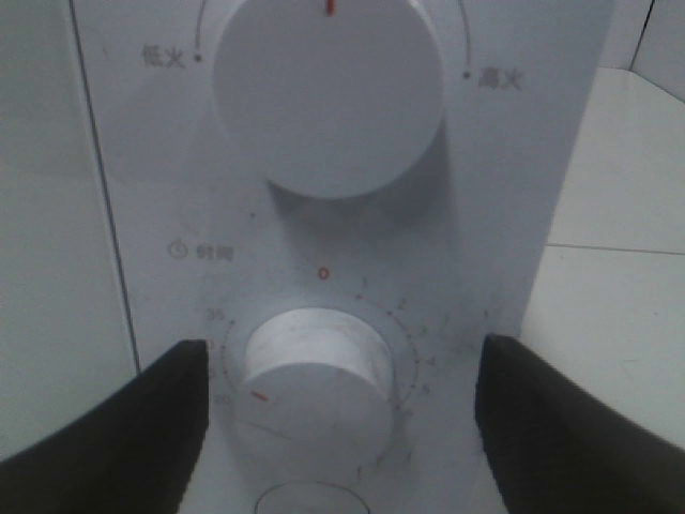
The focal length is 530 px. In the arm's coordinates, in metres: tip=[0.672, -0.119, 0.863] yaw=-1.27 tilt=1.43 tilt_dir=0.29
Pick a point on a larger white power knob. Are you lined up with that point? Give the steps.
Larger white power knob: pixel (326, 91)
Where the gripper would land if it went straight down: (343, 376)
Offset right in the image: about -0.010 m
Offset up in the image: about -0.006 m (as if seen from straight overhead; perspective puts the point's pixel above the landing spot)
Image right, in the arm's axes = (cos(yaw), sin(yaw)) = (cos(-1.27), sin(-1.27)) = (0.296, -0.955)
Image up, in the arm's axes = (-sin(yaw), cos(yaw)) = (0.955, 0.296)
Move = offset right * image right + offset up * image up = -0.010 * (0.296, -0.955) + (-0.006) * (0.955, 0.296) = (-0.009, 0.008) m
New position = tip + move = (0.672, -0.119) + (-0.009, 0.008) = (0.663, -0.111) m
Length of the move = sqrt((-0.009)^2 + 0.008^2) = 0.012 m
Lined up (within 0.02 m)? 0.012 < 0.02, so yes
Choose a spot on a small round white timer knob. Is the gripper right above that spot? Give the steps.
Small round white timer knob: pixel (316, 380)
Where the gripper would land if it went straight down: (343, 376)
Offset right in the image: about -0.006 m
Offset up in the image: about -0.006 m
Image right, in the arm's axes = (cos(yaw), sin(yaw)) = (cos(-1.27), sin(-1.27)) = (0.296, -0.955)
Image up, in the arm's axes = (-sin(yaw), cos(yaw)) = (0.955, 0.296)
Move = offset right * image right + offset up * image up = -0.006 * (0.296, -0.955) + (-0.006) * (0.955, 0.296) = (-0.008, 0.004) m
New position = tip + move = (0.672, -0.119) + (-0.008, 0.004) = (0.664, -0.115) m
Length of the move = sqrt((-0.008)^2 + 0.004^2) = 0.009 m
Lined up (within 0.02 m)? 0.009 < 0.02, so yes
